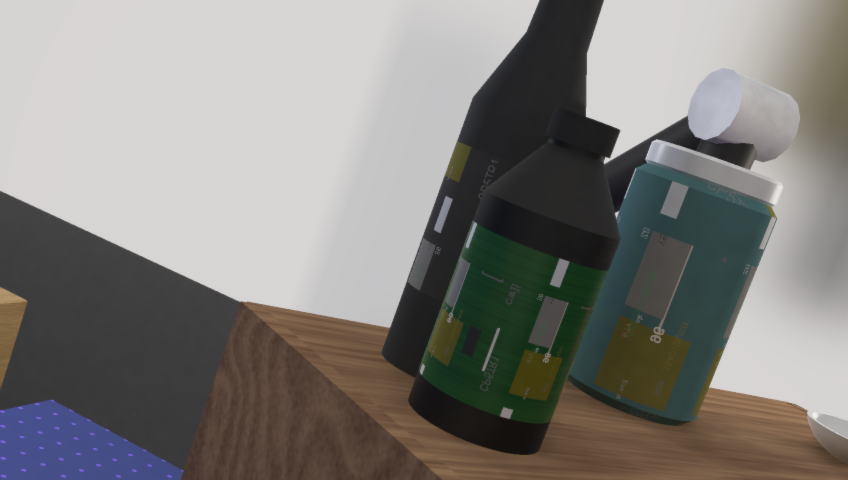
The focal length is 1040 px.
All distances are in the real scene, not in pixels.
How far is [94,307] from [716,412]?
4399mm

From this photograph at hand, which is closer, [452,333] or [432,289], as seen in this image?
[452,333]

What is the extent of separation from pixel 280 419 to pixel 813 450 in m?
0.38

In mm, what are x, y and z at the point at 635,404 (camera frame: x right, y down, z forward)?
(120, 93, 587)

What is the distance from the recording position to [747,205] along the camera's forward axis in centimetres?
57.5

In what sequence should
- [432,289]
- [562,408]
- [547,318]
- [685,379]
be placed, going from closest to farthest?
[547,318]
[432,289]
[562,408]
[685,379]

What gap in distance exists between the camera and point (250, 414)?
1.647ft

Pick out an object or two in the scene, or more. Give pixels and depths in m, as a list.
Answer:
- bottle (523, 292): 0.430 m

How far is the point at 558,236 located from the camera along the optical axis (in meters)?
0.43

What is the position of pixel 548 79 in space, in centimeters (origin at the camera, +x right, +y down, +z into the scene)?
(5.9, -7.6, 49.4)

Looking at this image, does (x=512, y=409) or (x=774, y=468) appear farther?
(x=774, y=468)

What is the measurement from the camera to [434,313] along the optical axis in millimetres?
505

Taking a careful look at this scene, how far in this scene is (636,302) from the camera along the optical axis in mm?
586

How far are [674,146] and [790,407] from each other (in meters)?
0.32

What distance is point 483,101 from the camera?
502 mm

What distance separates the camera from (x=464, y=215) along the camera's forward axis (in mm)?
500

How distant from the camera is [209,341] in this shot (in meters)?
4.85

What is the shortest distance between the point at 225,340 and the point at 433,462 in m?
4.67
